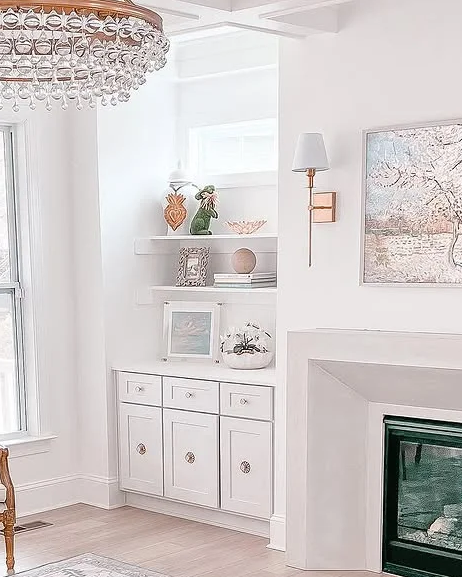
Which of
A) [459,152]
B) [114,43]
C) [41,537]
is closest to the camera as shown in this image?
[114,43]

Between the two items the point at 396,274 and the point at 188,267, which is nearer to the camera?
the point at 396,274

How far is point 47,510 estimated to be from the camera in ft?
20.7

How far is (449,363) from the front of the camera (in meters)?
4.64

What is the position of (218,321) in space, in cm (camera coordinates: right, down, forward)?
(-8, 20, 642)

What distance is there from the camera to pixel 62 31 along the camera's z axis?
8.58 feet

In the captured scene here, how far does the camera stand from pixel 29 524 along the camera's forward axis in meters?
5.99

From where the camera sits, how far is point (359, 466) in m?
5.22

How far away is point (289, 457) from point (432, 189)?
4.72 ft

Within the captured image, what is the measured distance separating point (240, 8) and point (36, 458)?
3.04 metres

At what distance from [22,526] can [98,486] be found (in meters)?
0.64

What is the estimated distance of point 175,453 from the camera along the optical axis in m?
6.05

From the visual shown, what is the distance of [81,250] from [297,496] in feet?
7.17

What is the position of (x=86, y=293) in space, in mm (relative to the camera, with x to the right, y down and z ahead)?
(-878, 33, 6450)

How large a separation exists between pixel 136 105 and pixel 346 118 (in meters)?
1.73

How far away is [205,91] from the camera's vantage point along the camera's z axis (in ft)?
21.8

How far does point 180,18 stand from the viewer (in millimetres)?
4800

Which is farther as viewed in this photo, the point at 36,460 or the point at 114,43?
the point at 36,460

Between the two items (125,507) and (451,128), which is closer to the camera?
(451,128)

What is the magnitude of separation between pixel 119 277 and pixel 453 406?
7.83 ft

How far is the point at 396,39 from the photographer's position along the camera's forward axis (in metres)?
5.05

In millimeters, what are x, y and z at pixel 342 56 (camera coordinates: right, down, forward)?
(528, -1095, 5242)

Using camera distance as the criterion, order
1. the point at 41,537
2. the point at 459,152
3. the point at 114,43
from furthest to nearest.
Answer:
the point at 41,537, the point at 459,152, the point at 114,43
